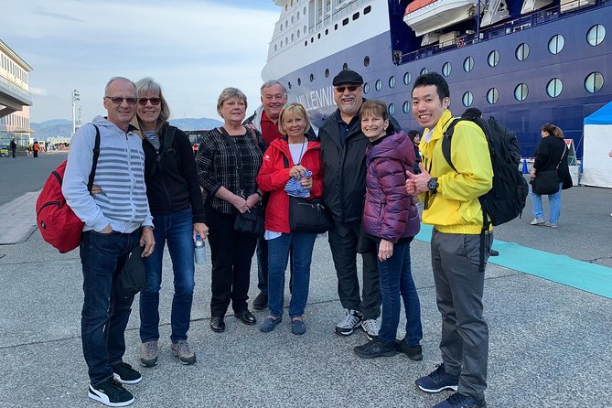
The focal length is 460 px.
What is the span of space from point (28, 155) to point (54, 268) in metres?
47.5

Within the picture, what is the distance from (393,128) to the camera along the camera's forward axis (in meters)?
3.07

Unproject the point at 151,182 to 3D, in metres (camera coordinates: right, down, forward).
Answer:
(-0.95, -0.13, 2.80)

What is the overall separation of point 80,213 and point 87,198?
3.1 inches

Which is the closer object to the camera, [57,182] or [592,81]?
[57,182]

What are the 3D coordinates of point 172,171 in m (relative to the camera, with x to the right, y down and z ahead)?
(-0.84, -0.20, 2.88)

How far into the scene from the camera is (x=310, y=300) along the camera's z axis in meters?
4.23

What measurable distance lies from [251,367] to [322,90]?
22.1m

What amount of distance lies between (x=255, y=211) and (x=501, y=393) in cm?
199

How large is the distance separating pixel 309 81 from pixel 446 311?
23750 mm

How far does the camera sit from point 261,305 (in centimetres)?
406

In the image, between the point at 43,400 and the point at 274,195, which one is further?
the point at 274,195

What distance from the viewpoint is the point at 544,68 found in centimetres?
1298

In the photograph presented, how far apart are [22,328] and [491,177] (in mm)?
3462

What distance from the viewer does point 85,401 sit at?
2.49m

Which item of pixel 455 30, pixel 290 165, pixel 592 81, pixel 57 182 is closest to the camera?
pixel 57 182

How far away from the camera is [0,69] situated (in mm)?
51281

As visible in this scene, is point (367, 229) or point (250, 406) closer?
point (250, 406)

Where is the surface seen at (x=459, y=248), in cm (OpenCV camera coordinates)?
(78, 23, 232)

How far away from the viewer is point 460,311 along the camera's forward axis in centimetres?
237

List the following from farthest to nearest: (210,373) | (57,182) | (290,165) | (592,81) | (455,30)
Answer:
(455,30)
(592,81)
(290,165)
(210,373)
(57,182)

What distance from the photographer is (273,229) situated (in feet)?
11.3

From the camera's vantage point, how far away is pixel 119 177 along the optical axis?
96.9 inches
